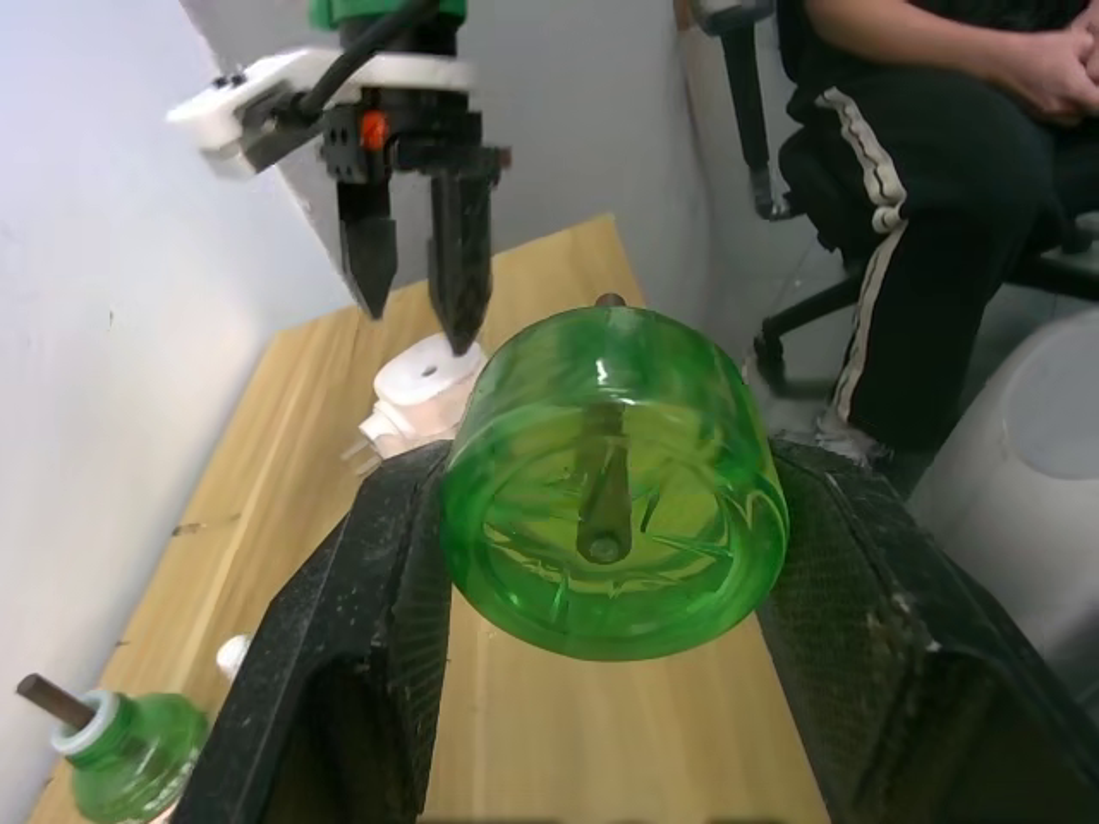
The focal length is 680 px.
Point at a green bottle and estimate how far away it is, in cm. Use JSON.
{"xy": [615, 522], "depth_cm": 7.9}
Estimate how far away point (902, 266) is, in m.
0.763
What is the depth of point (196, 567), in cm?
33.8
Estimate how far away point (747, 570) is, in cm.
8.0
